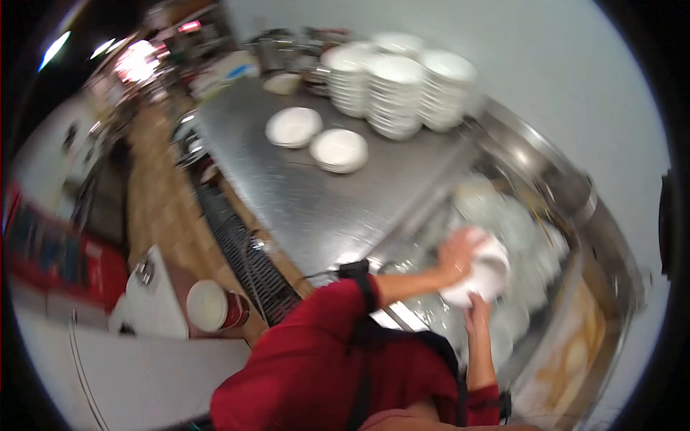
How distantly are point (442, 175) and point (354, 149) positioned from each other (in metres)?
0.28

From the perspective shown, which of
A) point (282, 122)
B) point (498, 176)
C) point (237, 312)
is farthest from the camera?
point (237, 312)

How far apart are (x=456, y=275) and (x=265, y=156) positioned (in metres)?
0.79

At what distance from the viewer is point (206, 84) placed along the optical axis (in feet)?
5.17

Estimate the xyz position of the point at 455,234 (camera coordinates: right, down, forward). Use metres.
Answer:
(0.249, 0.021, 0.427)

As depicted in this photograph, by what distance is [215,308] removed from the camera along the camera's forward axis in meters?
1.03

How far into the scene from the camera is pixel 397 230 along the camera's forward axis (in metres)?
0.54

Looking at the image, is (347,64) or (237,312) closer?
(347,64)

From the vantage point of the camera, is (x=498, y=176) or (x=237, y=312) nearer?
(x=498, y=176)

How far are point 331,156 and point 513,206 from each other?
0.61m

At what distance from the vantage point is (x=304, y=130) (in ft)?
2.33

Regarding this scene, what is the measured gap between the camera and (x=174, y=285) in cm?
130.1

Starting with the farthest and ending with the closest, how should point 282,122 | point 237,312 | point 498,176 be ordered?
point 237,312, point 282,122, point 498,176

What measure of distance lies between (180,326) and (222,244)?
2.759 ft

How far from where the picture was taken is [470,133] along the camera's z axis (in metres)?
0.64

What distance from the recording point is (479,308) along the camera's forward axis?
0.41m

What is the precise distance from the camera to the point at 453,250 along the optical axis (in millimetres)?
395

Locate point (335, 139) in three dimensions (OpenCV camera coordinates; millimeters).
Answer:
(-14, -260, 642)

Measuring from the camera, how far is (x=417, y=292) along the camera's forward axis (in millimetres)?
374

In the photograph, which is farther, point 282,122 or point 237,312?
point 237,312

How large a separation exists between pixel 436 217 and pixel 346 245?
0.859 ft

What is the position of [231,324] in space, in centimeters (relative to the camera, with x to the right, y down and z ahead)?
(-63.8, 59.1, 109.5)

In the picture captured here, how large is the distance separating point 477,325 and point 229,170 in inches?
40.04
